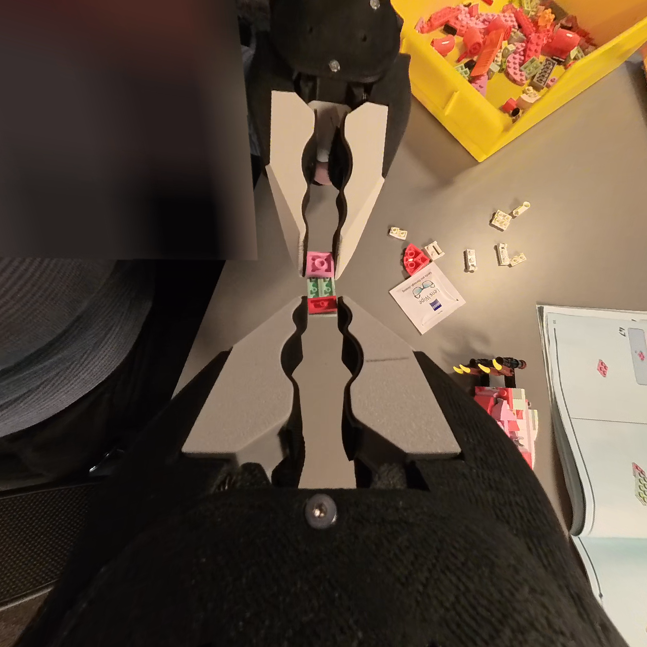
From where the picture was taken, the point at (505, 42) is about 0.329 meters away.
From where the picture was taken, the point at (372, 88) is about 0.155 meters away.
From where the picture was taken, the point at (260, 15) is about 0.166 meters away.
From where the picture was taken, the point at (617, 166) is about 0.313 meters away.
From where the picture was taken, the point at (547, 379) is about 0.250 meters away.
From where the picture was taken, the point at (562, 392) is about 0.246 meters away.
